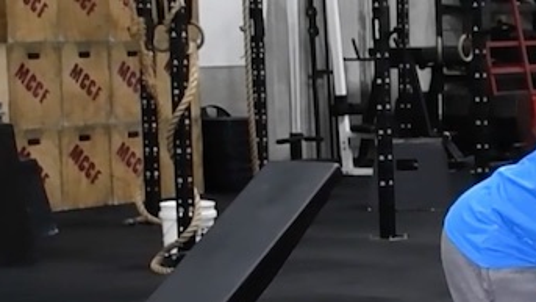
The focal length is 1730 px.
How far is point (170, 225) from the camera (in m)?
7.854
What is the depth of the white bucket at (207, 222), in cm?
785.5
